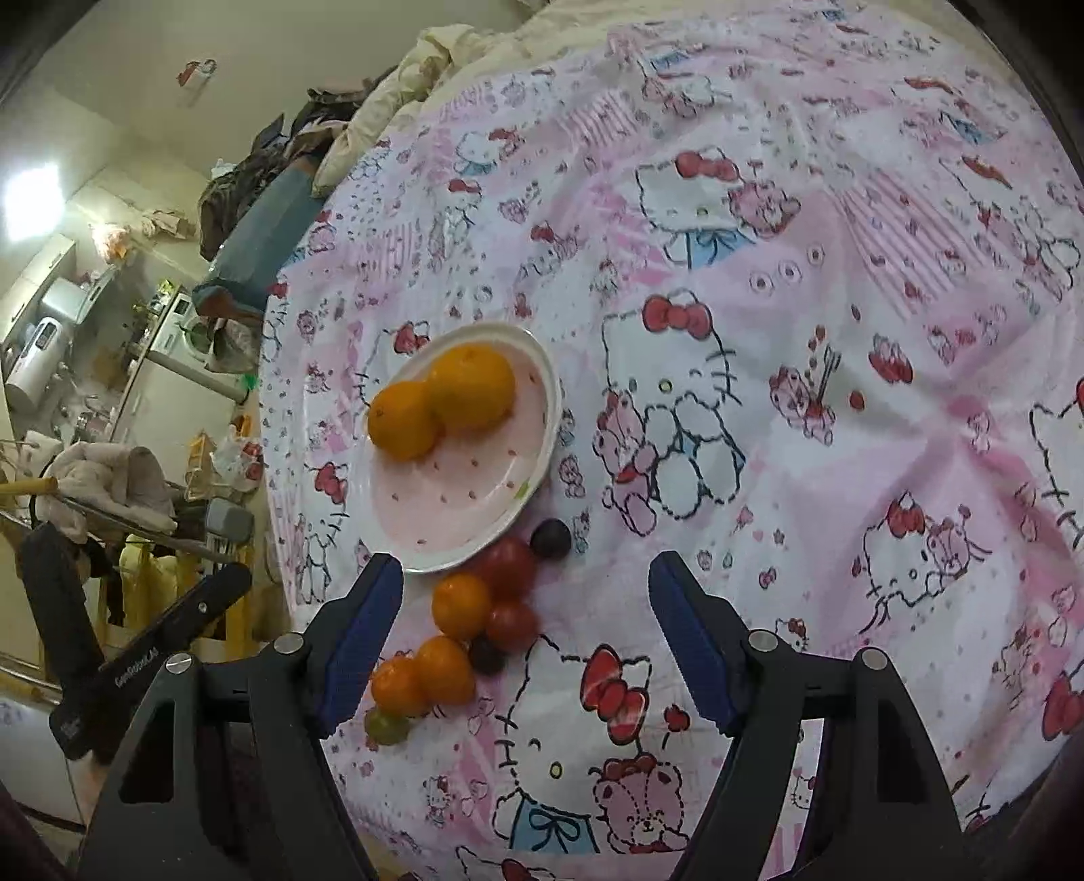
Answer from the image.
1. If the dark round grape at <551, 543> stays put, which way does the pink Hello Kitty cloth at <788, 249> go to reach it, right or left?
left
2. If the dark round grape is your reference, is the pink Hello Kitty cloth at <788, 249> up or down in this image?
up
3. Is a finger opening of 6cm wide enough for the dark round grape? Reply YES or NO.
YES
